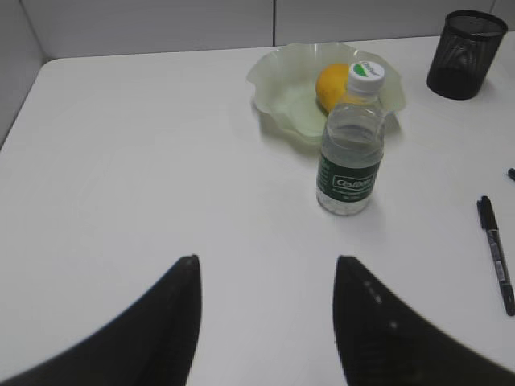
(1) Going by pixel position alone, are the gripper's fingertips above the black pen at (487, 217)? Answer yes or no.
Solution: No.
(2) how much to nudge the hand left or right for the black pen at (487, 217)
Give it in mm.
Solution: My estimate is 246 mm to the right.
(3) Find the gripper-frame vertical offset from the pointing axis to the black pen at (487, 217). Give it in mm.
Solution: It's 123 mm down.
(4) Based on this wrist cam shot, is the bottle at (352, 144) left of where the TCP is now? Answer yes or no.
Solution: no
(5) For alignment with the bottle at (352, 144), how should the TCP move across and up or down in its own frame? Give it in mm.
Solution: Go 85 mm to the right and 31 mm down.
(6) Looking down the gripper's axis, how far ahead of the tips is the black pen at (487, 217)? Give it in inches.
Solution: About 11.4 in.
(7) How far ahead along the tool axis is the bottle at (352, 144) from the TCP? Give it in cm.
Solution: 25.7 cm along the approach axis.
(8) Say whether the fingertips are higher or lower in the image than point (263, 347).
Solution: The fingertips are higher in the image.
